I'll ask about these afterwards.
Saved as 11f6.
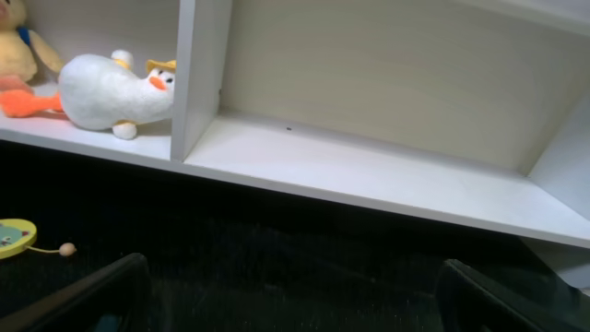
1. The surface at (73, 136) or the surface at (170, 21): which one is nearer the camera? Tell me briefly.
Closer: the surface at (73, 136)
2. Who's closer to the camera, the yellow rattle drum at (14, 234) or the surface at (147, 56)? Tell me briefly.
The yellow rattle drum at (14, 234), I think.
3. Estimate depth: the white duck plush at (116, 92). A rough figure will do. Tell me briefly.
Looks like 27 centimeters.
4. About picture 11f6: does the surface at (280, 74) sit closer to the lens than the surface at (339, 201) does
Nope
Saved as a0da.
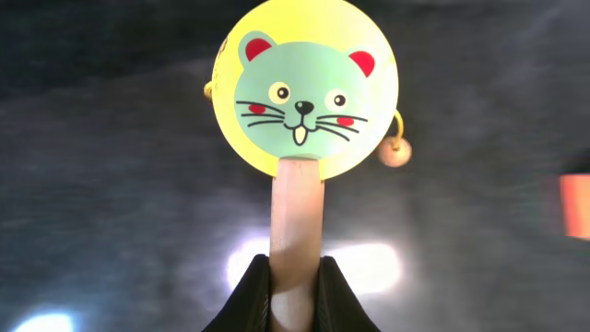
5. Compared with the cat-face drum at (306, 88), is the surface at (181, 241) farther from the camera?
Yep
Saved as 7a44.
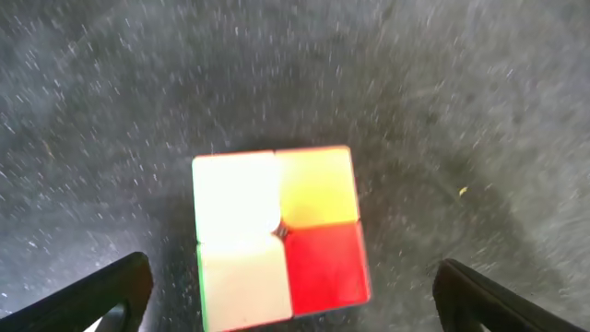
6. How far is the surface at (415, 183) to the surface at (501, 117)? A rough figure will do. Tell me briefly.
approx 7 centimeters
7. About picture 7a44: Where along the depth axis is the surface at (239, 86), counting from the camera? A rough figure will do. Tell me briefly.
Close to 15 centimeters.
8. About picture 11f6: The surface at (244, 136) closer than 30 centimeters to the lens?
Nope
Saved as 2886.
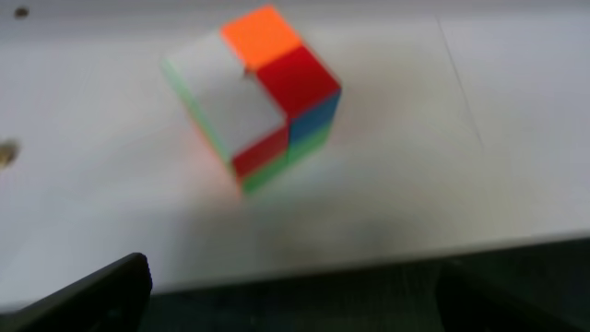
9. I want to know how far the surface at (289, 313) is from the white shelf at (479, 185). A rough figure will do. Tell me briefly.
Somewhere around 13 centimeters.
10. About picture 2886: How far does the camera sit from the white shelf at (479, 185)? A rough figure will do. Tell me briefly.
The white shelf at (479, 185) sits about 18 centimeters away.
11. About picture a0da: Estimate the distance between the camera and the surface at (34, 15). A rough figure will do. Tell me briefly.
I'd estimate 23 centimeters.
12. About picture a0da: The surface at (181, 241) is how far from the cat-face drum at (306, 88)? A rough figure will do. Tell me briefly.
It's about 19 centimeters.
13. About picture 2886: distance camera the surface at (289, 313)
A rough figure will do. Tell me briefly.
Roughly 15 centimeters from the viewpoint.
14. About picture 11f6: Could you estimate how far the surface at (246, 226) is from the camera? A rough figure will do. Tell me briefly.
It's about 34 centimeters away.
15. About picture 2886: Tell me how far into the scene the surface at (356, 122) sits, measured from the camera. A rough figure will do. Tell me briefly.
19 centimeters or so.
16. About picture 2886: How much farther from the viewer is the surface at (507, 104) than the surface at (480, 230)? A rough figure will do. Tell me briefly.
Close to 3 centimeters.
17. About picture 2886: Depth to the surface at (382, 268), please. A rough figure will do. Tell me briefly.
16 centimeters, roughly.
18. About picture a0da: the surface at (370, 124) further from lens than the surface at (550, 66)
Nope
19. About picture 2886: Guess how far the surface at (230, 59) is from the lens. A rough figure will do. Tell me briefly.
It's 14 centimeters away.
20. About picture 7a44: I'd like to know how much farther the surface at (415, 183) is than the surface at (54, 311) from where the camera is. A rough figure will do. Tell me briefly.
I'd say 9 centimeters.
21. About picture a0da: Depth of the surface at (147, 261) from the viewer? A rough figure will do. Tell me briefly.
Looks like 24 centimeters.
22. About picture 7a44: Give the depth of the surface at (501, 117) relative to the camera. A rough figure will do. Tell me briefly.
Somewhere near 17 centimeters.
